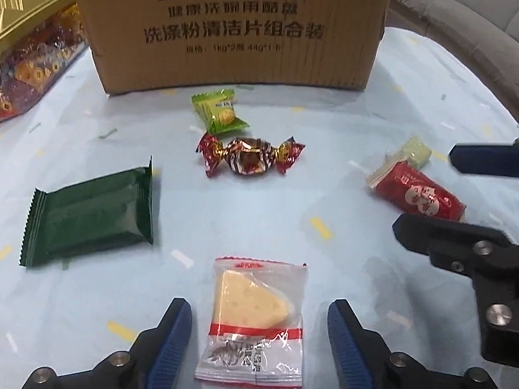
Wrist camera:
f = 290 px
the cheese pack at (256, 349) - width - 3.8cm
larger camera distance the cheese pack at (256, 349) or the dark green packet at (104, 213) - The dark green packet
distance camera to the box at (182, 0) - 14.2cm
